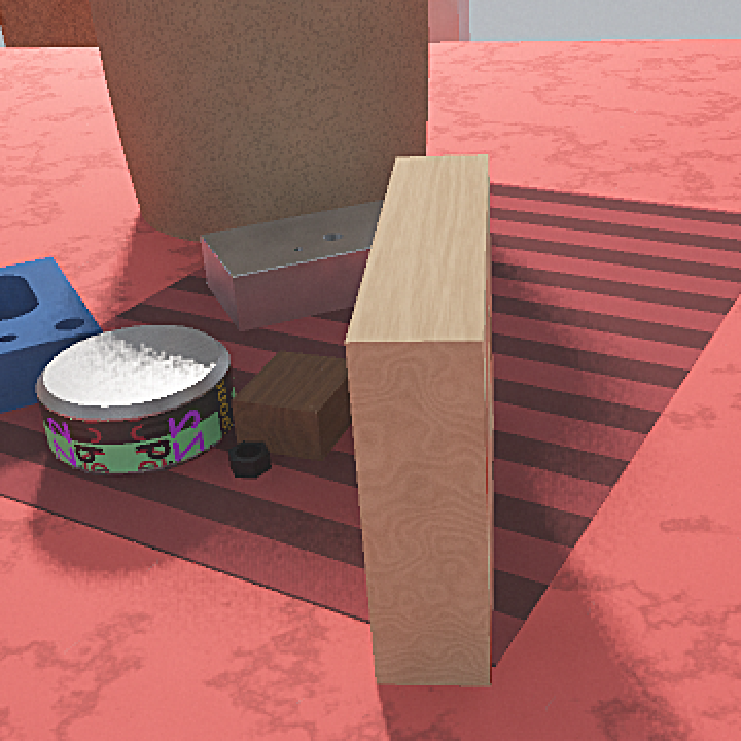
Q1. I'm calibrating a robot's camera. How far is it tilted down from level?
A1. 28°.

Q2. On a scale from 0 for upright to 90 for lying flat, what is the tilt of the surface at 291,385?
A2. 90°.

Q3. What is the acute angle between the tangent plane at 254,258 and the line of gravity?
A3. 90°.

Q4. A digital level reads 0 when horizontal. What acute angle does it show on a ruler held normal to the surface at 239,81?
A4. 2°.

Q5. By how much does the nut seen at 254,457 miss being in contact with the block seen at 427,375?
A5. 2.3 inches.

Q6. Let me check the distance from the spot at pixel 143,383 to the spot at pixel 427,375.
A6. 8.1 inches.

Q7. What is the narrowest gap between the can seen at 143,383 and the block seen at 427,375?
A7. 3.1 inches.

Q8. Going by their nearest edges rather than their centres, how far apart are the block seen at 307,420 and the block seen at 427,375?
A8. 1.0 inches.

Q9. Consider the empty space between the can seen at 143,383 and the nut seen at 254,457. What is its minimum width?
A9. 0.5 inches.

